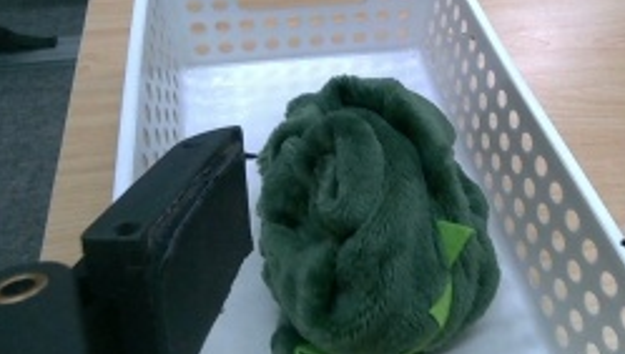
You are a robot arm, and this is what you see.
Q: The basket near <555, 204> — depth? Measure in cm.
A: About 21.6 cm
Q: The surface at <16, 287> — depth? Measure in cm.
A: About 6.8 cm
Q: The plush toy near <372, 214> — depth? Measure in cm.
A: About 17.1 cm
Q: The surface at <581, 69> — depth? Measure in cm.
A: About 35.5 cm
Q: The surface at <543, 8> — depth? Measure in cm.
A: About 39.7 cm
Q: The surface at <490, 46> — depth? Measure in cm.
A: About 25.4 cm
